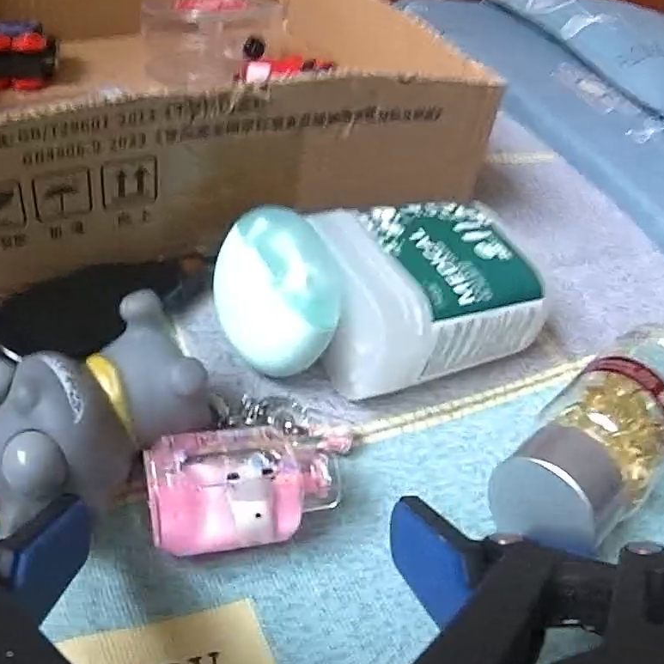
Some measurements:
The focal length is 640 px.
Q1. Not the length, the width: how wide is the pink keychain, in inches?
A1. 1.3

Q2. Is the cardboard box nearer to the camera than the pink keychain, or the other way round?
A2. pink keychain

